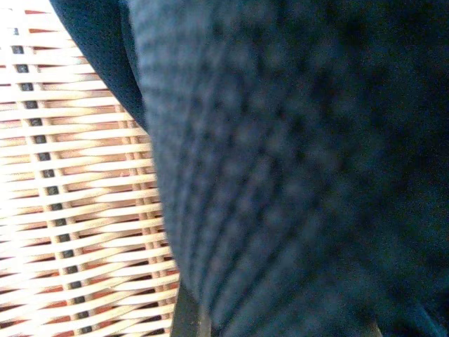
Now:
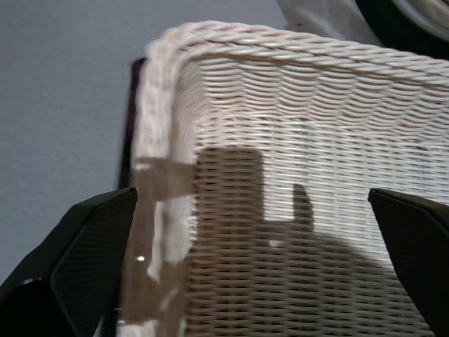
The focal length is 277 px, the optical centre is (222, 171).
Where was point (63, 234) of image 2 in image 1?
on the gripper
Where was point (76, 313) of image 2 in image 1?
on the gripper
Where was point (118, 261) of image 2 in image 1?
on the gripper
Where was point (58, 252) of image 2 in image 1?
on the gripper
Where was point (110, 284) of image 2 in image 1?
on the gripper
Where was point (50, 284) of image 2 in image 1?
on the gripper
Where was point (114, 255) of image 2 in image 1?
on the gripper
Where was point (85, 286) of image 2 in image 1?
on the gripper
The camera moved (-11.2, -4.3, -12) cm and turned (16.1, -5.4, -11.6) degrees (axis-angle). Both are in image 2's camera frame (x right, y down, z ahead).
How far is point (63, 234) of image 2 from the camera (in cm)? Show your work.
Match in image 1: it moves with the camera, so can't triangulate
Depth by eye ≈ 7.2 cm
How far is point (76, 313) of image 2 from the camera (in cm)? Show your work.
Match in image 1: it moves with the camera, so can't triangulate
Depth by eye ≈ 7.0 cm
